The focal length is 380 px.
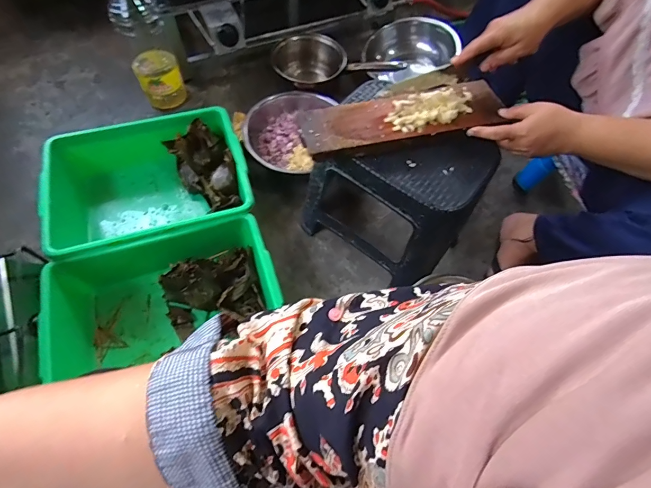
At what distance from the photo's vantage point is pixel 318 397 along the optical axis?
0.704ft

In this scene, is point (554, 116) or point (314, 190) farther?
point (314, 190)

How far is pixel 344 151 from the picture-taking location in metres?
0.577

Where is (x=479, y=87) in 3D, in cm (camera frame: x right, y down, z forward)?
(26.1, -26.5, 63.8)

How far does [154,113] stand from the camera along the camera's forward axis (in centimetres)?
98.9

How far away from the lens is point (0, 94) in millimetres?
986

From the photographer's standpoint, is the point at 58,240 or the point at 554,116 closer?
the point at 554,116

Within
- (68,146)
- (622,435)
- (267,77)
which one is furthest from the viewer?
(267,77)

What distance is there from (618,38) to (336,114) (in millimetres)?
425

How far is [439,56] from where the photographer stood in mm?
1047

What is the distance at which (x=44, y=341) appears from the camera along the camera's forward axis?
61.2cm

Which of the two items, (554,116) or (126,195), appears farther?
(126,195)

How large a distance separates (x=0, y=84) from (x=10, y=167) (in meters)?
0.285

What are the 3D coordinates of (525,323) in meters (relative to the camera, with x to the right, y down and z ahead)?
(0.078, 0.031, 0.147)

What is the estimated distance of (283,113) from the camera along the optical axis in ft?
3.302

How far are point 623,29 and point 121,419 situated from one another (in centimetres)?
77.1

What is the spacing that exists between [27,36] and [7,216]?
1.992 ft

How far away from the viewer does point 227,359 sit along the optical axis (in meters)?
0.252

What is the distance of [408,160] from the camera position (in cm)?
60.5

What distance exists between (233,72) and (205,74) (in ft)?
0.309

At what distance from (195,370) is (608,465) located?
22.1 centimetres

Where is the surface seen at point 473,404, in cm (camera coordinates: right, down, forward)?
(5.6, 6.1, 14.3)

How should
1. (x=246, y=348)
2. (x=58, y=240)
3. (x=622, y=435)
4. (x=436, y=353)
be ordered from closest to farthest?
(x=622, y=435)
(x=436, y=353)
(x=246, y=348)
(x=58, y=240)
